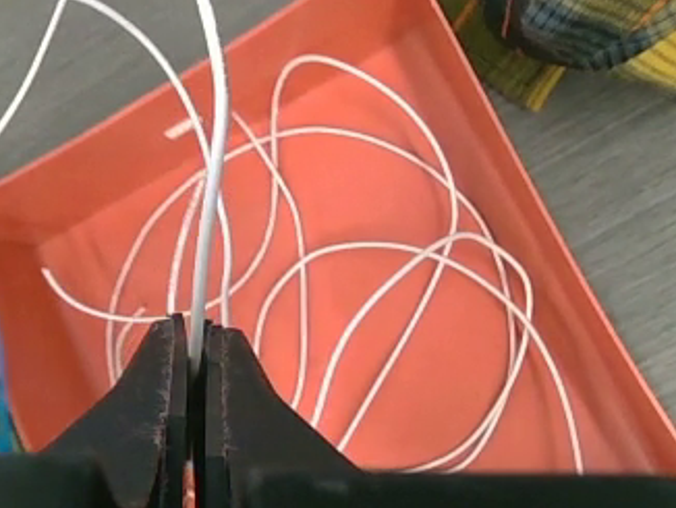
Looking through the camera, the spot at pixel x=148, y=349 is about 12 centimetres away.
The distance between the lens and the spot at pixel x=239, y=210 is 31 centimetres.
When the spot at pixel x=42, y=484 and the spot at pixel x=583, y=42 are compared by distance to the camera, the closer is the spot at pixel x=42, y=484.
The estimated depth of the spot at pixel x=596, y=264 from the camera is 29 centimetres.
